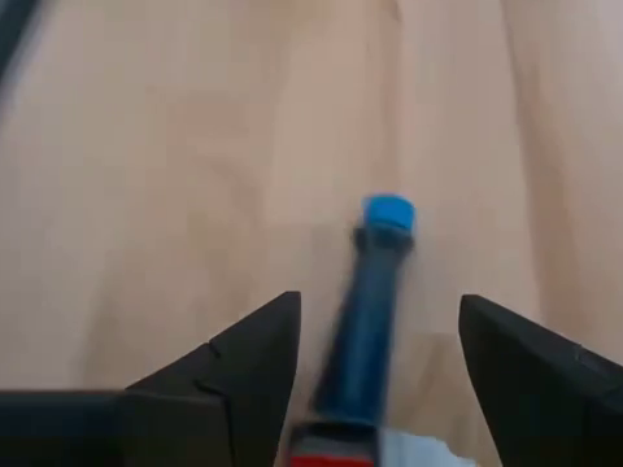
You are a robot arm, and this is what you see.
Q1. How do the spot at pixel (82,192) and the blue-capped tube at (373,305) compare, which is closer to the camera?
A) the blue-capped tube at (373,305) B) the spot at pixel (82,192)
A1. A)

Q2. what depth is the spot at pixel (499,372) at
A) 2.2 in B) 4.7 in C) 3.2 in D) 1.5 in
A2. C)

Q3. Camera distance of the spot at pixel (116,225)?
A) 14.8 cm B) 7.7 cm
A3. A)

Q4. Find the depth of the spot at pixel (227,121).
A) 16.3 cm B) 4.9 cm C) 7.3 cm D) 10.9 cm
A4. A)

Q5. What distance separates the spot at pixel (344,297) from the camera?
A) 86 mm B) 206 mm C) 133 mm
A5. C)

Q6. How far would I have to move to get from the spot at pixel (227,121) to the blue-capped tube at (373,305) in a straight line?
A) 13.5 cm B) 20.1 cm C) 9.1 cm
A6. C)

